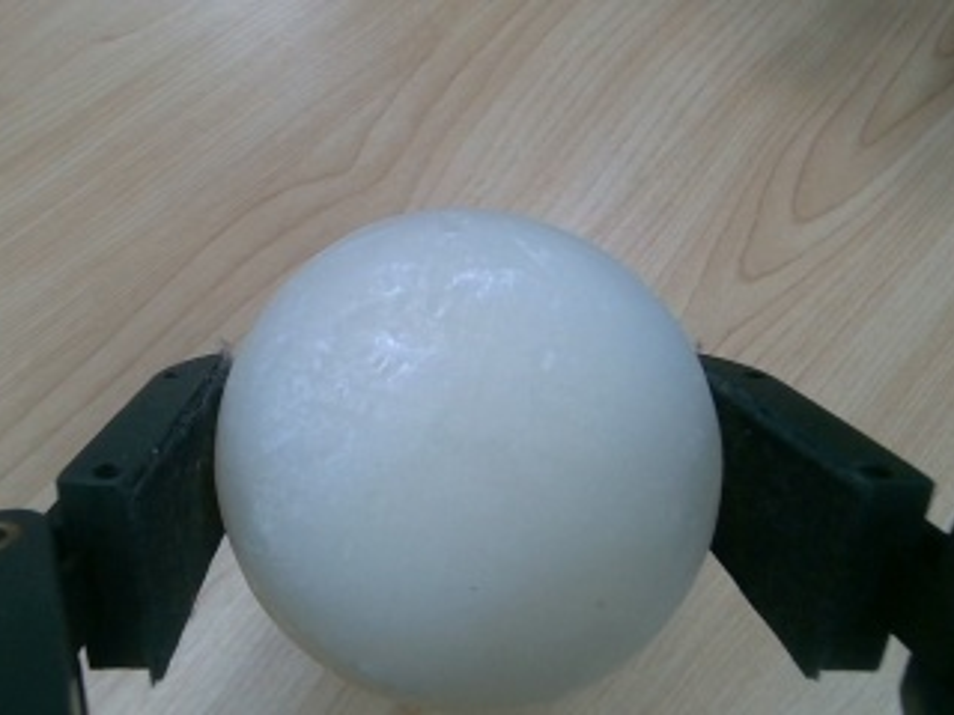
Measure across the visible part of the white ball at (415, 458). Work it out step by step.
True span ≈ 6.0 cm
Endpoints: (219, 458), (719, 458)
Span in the image = 719 - 219 = 500 px
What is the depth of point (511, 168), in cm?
21.0
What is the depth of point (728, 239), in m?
0.197
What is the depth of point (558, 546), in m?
0.069
